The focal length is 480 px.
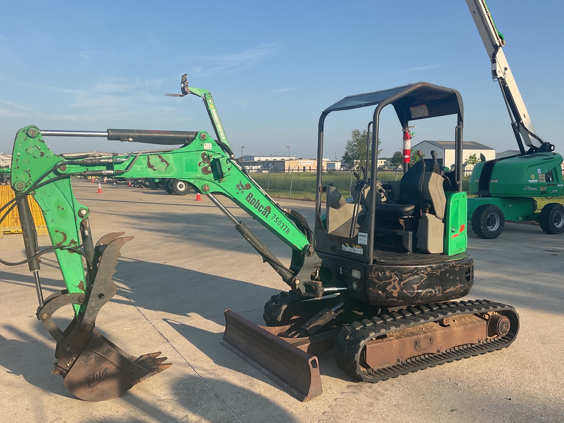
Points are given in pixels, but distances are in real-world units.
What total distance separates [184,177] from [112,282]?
108 cm

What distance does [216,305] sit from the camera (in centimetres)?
688

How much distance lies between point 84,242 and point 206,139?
4.51 feet

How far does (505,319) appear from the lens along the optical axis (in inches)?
204

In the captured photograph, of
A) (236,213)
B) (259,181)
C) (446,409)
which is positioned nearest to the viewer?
(446,409)

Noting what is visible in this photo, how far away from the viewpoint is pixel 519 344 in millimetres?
5291

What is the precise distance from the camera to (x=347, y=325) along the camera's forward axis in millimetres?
5086

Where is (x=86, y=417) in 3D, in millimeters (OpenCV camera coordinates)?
(-1560, 1645, 3905)

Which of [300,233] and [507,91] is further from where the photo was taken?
[507,91]

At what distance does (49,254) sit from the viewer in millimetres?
10976

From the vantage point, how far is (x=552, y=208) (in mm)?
13129

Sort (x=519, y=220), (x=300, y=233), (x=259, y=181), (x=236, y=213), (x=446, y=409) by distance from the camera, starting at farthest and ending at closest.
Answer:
(x=259, y=181) > (x=236, y=213) > (x=519, y=220) > (x=300, y=233) > (x=446, y=409)

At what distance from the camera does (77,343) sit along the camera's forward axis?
13.5 ft

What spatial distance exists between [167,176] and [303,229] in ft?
5.35

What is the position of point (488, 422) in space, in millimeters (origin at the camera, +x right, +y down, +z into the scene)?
(1591, 1627, 3698)

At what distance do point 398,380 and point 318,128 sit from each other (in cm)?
300

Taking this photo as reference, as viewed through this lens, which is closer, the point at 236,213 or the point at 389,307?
the point at 389,307

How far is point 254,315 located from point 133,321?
1.55m

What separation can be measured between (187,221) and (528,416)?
13521mm

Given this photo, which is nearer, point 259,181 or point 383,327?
point 383,327

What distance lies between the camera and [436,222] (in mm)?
5025

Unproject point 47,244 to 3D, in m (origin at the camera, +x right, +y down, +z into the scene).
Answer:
(-5.88, 0.82, 12.27)

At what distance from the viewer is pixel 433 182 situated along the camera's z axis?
5004 mm
